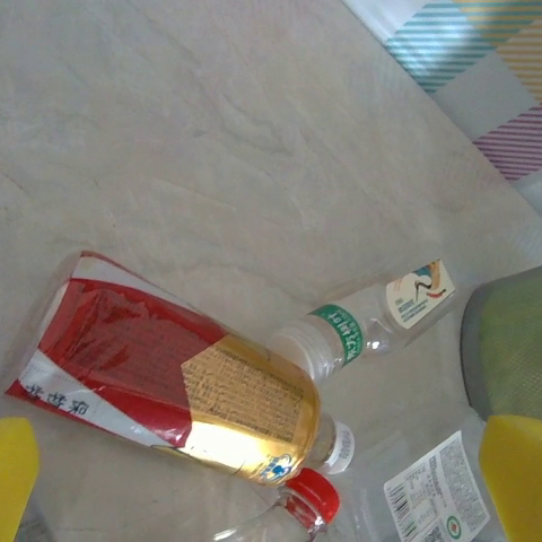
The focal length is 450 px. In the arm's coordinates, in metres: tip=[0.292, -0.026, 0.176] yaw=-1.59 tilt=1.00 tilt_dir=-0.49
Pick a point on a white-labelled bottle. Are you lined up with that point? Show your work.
White-labelled bottle: pixel (442, 487)
Going straight down, the gripper lands at: (69, 451)
Offset right in the image ≈ 0.211 m
Offset up in the image ≈ -0.022 m
Image right, in the arm's axes = (cos(yaw), sin(yaw)) = (cos(-1.59), sin(-1.59)) = (-0.019, -1.000)
Image up, in the arm's axes = (-sin(yaw), cos(yaw)) = (1.000, -0.019)
Move = offset right * image right + offset up * image up = 0.211 * (-0.019, -1.000) + (-0.022) * (1.000, -0.019) = (-0.026, -0.211) m
Target = tip + move = (0.292, -0.026) + (-0.026, -0.211) = (0.266, -0.237) m
Length of the move = sqrt((-0.026)^2 + (-0.211)^2) = 0.213 m
Lined up (within 0.02 m)? 0.213 >= 0.02, so no
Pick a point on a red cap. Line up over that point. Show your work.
Red cap: pixel (312, 497)
Going straight down, the gripper lands at: (69, 451)
Offset right in the image ≈ 0.113 m
Offset up in the image ≈ -0.023 m
Image right, in the arm's axes = (cos(yaw), sin(yaw)) = (cos(-1.59), sin(-1.59)) = (-0.019, -1.000)
Image up, in the arm's axes = (-sin(yaw), cos(yaw)) = (1.000, -0.019)
Move = offset right * image right + offset up * image up = 0.113 * (-0.019, -1.000) + (-0.023) * (1.000, -0.019) = (-0.025, -0.113) m
Target = tip + move = (0.292, -0.026) + (-0.025, -0.113) = (0.267, -0.139) m
Length of the move = sqrt((-0.025)^2 + (-0.113)^2) = 0.116 m
Lined up before the move (within 0.02 m)? 0.116 >= 0.02, so no
